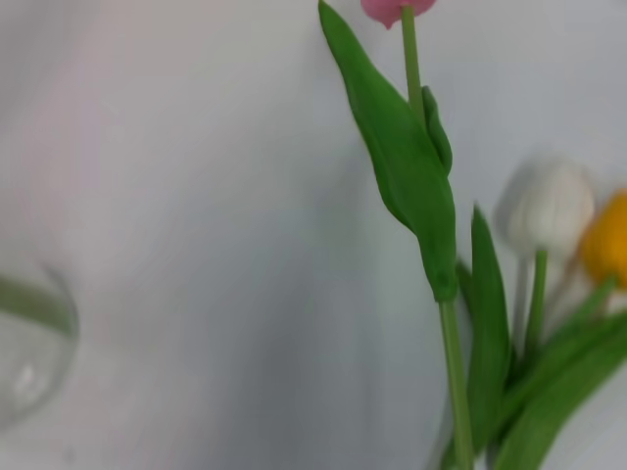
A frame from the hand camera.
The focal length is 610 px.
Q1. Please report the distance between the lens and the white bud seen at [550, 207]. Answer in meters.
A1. 0.304 m

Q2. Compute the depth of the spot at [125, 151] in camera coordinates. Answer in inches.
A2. 12.1 in

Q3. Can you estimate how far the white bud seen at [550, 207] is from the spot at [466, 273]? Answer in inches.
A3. 2.1 in

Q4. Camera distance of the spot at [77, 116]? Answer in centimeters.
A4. 31.1 cm

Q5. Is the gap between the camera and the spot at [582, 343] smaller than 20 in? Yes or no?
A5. yes

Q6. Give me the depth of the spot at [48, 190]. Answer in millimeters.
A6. 299 mm

